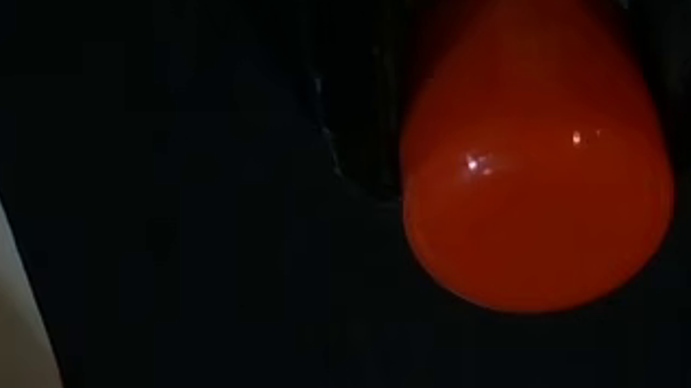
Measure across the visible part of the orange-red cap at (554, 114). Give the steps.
True size ≈ 2.2 cm
Endpoints: (408, 114), (655, 114)
Size in pixels = 655 − 408 = 247 px
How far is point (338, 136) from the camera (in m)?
0.083
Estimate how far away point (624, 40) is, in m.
0.076
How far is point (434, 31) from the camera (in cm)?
8.2
